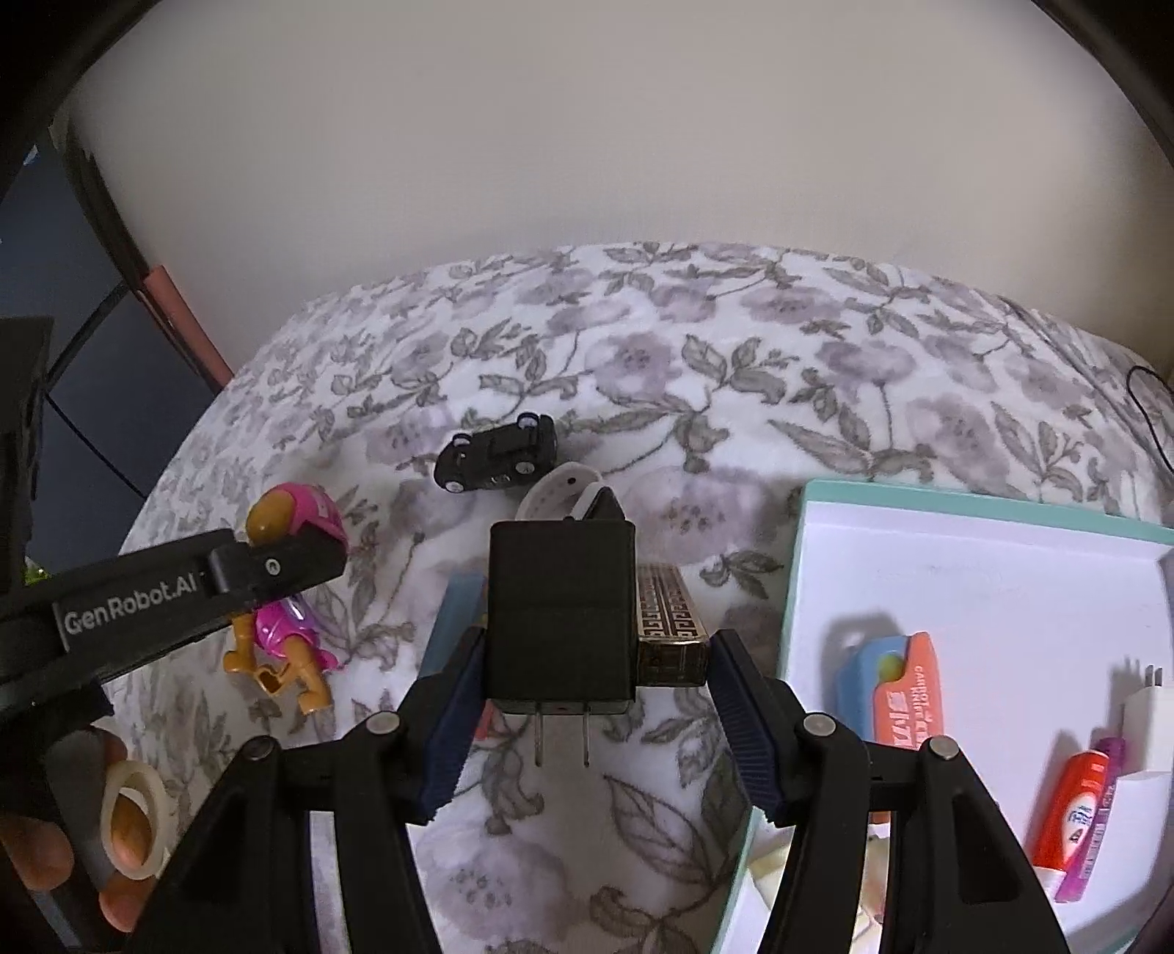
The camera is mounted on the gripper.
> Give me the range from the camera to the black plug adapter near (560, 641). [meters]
0.109 meters
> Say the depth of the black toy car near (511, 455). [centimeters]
22.8 centimeters
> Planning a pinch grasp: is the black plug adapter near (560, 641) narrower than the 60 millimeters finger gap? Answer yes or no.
yes
